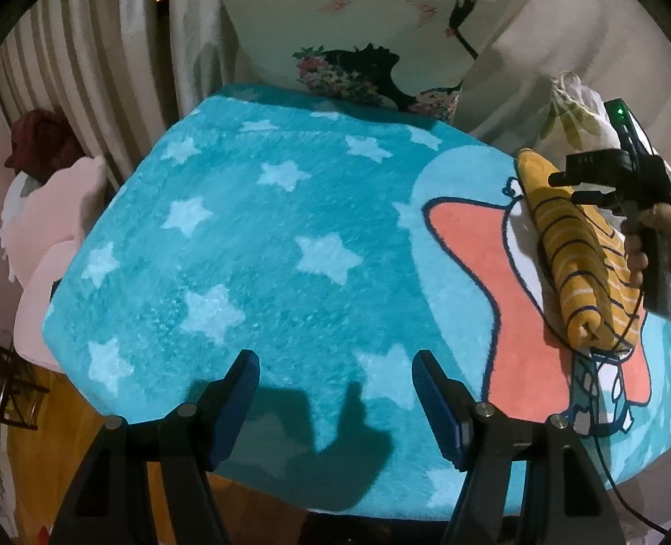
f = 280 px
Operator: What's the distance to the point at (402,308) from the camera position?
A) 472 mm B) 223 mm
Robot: B
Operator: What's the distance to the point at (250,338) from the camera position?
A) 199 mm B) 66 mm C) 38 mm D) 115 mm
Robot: A
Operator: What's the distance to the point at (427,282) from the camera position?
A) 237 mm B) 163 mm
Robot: A
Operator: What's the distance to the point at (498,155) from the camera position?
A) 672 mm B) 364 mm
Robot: B
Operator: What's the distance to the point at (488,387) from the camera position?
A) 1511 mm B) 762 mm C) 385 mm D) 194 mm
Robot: D
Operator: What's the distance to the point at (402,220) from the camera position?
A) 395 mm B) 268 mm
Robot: B
